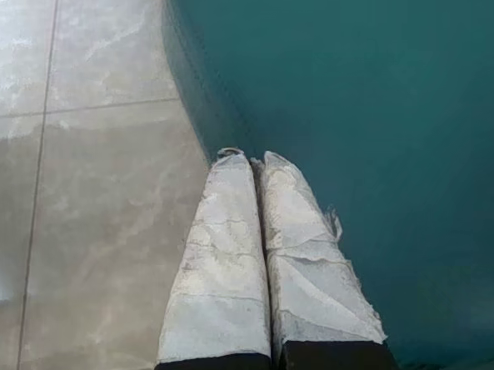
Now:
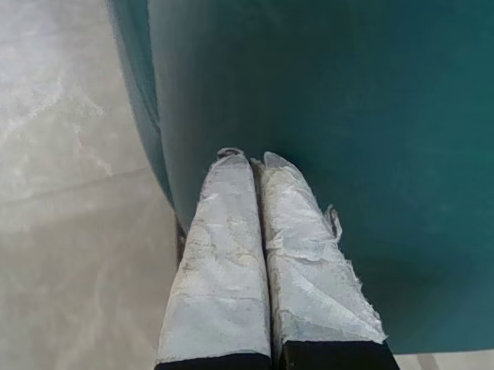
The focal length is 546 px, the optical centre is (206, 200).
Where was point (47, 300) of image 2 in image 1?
[115, 186]
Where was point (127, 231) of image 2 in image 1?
[189, 141]
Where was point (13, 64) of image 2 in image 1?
out of view
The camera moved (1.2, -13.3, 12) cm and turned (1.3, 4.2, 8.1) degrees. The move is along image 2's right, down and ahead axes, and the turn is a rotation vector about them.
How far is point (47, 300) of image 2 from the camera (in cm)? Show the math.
In image 1: (115, 186)
Lens distortion: small
With the camera's turn undone = (115, 186) rotated by (-1.3, -4.2, -8.1) degrees = (73, 214)
Shift in y = 214 - 300 = -86 px
Pixels from centre = 214 - 200 = 14 px
Depth = (focal length × move down - pixels from centre × move ahead) / shift = (546 × (-13.3) - 14 × 12) / (-86) = (-7261.8 - 168) / (-86) = -7429.8 / (-86) = 86.4 cm
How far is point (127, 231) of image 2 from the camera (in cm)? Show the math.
In image 1: (189, 141)
Lens distortion: small
With the camera's turn undone = (189, 141) rotated by (-1.3, -4.2, -8.1) degrees = (142, 159)
Shift in y = 159 - 231 = -72 px
Pixels from centre = 159 - 200 = -41 px
Depth = (focal length × move down - pixels from centre × move ahead) / shift = (546 × (-13.3) - (-41) × 12) / (-72) = (-7261.8 - (-492)) / (-72) = -6769.8 / (-72) = 94.0 cm
